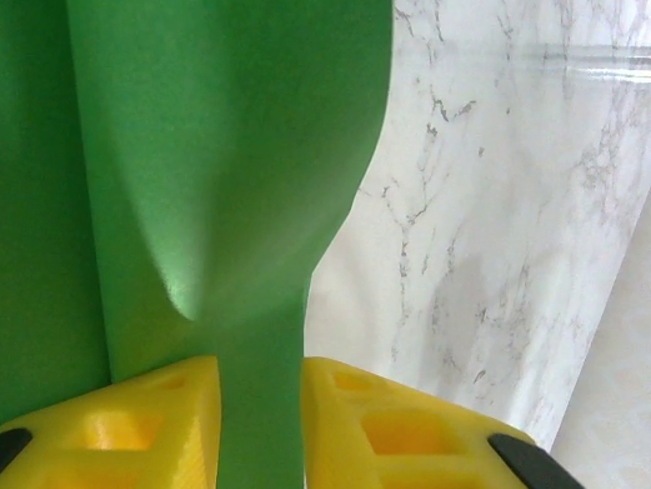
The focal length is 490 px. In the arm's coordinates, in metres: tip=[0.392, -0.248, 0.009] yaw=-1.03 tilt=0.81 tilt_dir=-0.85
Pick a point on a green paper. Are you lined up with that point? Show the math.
Green paper: pixel (233, 50)
Going straight down, the gripper lands at: (252, 376)
Gap right in the picture: about -0.003 m
Gap up in the picture: about 0.060 m
Picture right, in the arm's axes = (cos(yaw), sin(yaw)) = (cos(-1.03), sin(-1.03)) = (0.515, -0.857)
Picture up, in the arm's axes = (-sin(yaw), cos(yaw)) = (0.857, 0.515)
Move = gap right * picture right + gap up * picture up = -0.003 * (0.515, -0.857) + 0.060 * (0.857, 0.515) = (0.050, 0.033) m
Goal = tip + move = (0.392, -0.248) + (0.050, 0.033) = (0.442, -0.215) m
Length of the move = sqrt(0.050^2 + 0.033^2) = 0.060 m
Lined up (within 0.02 m)? 0.060 >= 0.02, so no
